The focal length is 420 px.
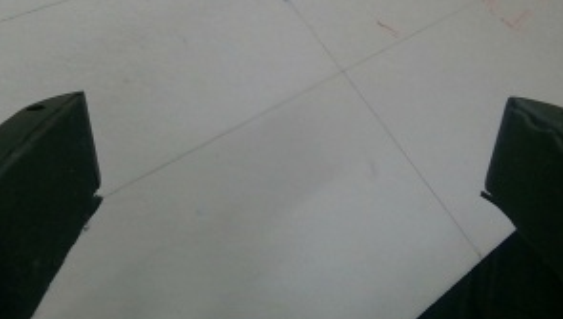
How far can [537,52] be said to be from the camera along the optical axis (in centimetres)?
24.6

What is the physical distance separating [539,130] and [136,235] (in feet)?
0.444

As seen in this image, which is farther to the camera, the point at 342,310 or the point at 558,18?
the point at 558,18

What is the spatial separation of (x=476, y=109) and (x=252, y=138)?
12.2 centimetres

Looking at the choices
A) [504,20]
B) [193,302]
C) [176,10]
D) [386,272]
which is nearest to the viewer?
[193,302]

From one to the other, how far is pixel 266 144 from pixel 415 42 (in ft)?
0.348

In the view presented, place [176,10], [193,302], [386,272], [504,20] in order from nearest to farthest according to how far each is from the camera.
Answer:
[193,302], [386,272], [176,10], [504,20]

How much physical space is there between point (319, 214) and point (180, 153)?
6.5cm

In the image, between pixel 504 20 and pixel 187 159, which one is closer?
pixel 187 159

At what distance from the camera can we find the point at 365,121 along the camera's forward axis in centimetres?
20.1

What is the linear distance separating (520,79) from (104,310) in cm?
23.8

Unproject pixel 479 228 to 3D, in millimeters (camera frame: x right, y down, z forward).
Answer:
(92, 32, 196)

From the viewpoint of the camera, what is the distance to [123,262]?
15.3 cm

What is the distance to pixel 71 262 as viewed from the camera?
14.9 centimetres

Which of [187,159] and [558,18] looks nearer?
[187,159]

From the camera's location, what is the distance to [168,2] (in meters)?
0.198

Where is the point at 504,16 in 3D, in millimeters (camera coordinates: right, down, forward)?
(134, -86, 250)

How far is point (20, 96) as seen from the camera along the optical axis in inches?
6.51

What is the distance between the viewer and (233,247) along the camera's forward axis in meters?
0.165

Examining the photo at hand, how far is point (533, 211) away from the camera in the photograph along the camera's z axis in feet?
0.263

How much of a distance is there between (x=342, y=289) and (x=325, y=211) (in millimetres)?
33

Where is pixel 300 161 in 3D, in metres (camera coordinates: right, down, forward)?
(0.008, 0.001, 0.185)

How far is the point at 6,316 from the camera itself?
0.210 ft
